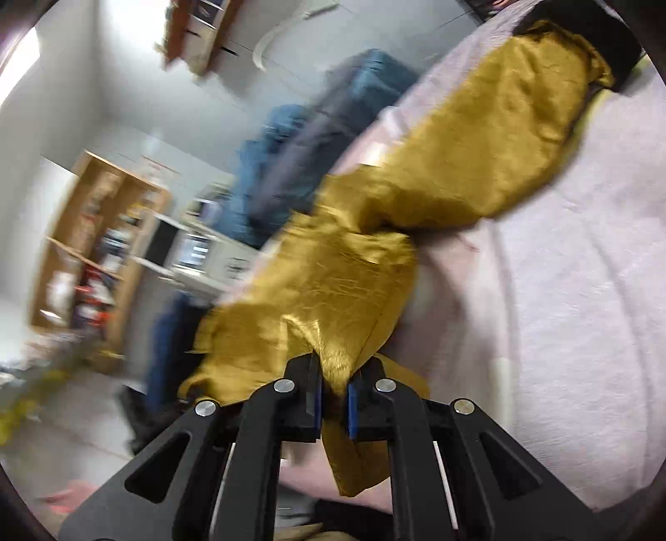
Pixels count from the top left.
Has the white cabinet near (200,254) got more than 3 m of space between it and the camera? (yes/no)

no

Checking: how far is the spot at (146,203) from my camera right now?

approx. 1.54 m

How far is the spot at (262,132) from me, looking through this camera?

approx. 1.70 m

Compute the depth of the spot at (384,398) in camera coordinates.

approx. 0.07 m

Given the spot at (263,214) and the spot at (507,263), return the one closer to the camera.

the spot at (507,263)

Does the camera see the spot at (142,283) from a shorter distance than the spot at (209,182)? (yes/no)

yes

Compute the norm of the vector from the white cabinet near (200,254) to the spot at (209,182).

approx. 1.53 m

